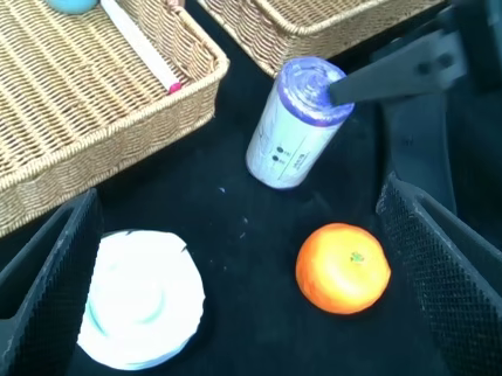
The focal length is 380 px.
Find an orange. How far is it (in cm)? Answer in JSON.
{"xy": [343, 272], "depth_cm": 29.5}
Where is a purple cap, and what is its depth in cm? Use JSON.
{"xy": [309, 74], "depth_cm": 29.4}
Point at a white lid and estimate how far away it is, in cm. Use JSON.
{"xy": [145, 296], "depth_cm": 28.0}
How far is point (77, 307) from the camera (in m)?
0.10
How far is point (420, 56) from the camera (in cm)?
19.6
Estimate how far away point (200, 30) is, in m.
0.35
